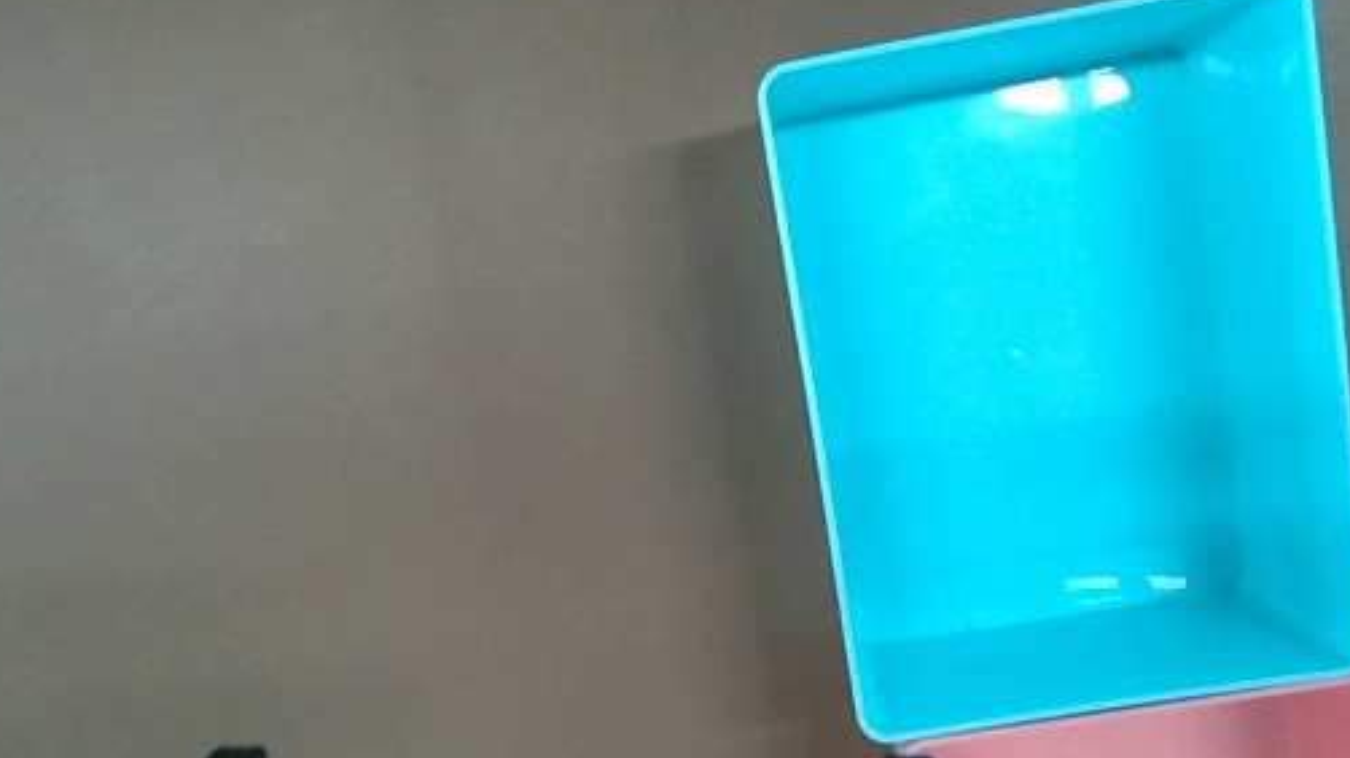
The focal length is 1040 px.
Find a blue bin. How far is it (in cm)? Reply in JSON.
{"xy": [1058, 227], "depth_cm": 55.4}
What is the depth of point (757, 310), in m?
0.57
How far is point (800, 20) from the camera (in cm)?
54.7
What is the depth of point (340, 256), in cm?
57.6
